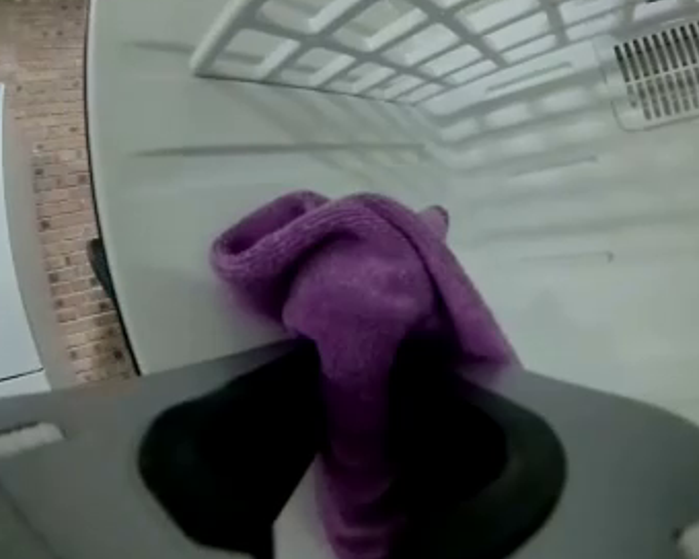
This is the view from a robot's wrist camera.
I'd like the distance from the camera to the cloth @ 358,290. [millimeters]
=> About 91 millimeters.
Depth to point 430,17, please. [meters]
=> Close to 0.077 meters.
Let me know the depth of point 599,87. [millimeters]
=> The camera is 123 millimeters from point 599,87.
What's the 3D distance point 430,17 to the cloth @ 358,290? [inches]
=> My estimate is 3.7 inches.
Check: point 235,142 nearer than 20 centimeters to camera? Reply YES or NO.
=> YES
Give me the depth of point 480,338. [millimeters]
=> That's 90 millimeters.
